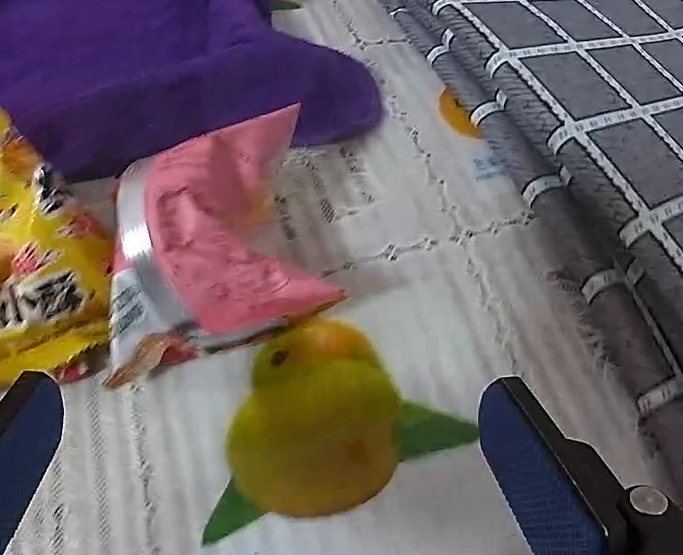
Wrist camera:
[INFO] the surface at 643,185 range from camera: 7 in.
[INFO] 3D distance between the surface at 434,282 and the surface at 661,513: 5 in.
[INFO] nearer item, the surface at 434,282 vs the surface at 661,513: The surface at 661,513.
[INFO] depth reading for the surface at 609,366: 7 in.
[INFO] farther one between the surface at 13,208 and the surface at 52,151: The surface at 52,151.
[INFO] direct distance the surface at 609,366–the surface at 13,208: 8 in.
